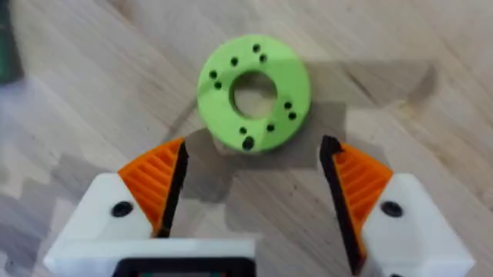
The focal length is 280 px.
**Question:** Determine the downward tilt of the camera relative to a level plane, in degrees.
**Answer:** 78°

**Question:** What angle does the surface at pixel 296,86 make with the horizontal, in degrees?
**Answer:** 1°

